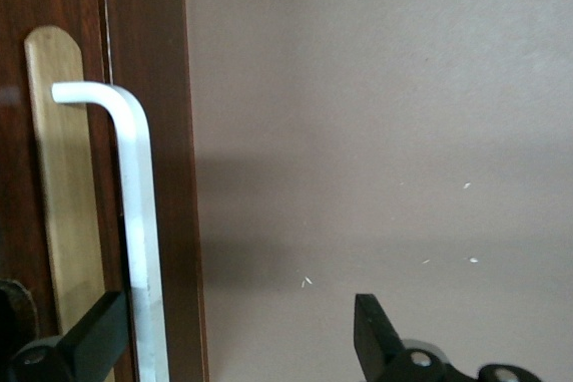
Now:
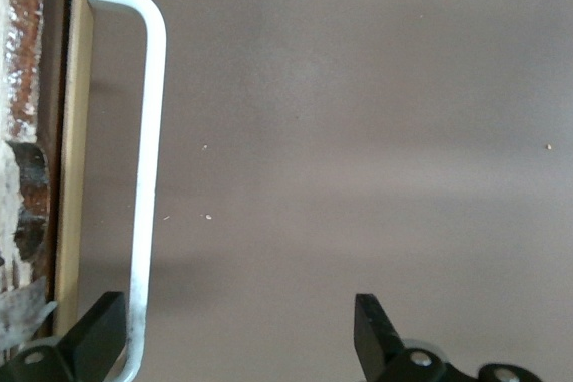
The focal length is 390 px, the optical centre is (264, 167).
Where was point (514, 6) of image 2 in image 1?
out of view
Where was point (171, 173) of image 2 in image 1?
[429, 216]
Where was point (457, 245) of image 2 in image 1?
out of view
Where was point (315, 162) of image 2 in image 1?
out of view
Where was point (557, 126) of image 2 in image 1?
out of view
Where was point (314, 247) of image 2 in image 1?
out of view
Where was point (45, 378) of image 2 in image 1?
on the gripper
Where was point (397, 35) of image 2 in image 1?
out of view
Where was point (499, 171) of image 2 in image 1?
out of view
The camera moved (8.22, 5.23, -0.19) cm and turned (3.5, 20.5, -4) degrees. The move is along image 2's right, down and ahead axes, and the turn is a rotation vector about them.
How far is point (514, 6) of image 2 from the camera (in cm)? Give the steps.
Same point in image 1: out of view, so can't triangulate
Depth by eye ~ 33.7 cm
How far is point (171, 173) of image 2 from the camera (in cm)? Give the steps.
Same point in image 1: (429, 216)
Lens distortion: small
Without the rotation = (429, 216) rotated by (-3.5, -20.5, 4) degrees = (277, 242)
Disparity in x = 277 - 171 = 106 px
Pixels from centre = 277 - 264 = 13 px
Depth = (focal length * move right - pixels from centre * move ahead) / disparity = (390 * 8.22 - 13 * (-0.19)) / 106 = (3205.8 - (-2.47)) / 106 = 3208.27 / 106 = 30.3 cm
